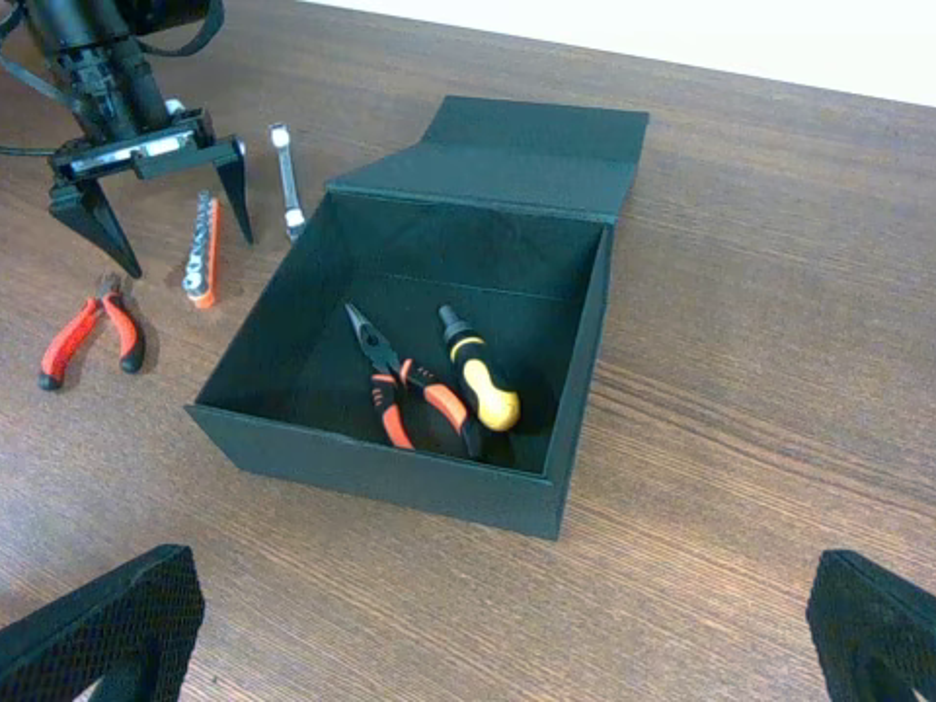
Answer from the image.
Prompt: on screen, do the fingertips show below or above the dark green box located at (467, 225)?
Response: In the 2D image, the fingertips are below the dark green box located at (467, 225).

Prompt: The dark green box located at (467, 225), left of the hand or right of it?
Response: Easy: left.

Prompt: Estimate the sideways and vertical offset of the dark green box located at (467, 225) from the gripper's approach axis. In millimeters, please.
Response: Move the gripper 27 mm left and 31 mm down.

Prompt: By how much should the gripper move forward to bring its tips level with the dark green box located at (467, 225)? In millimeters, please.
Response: 353 mm forward.

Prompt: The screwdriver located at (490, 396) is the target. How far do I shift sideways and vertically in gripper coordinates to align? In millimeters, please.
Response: Aligning the claw with the screwdriver located at (490, 396) in the tool frame takes 10 mm left and 116 mm down.

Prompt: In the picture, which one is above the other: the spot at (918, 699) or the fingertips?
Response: In the picture, the fingertips are above the spot at (918, 699).

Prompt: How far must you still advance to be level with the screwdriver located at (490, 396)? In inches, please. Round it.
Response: Roughly 11 in.

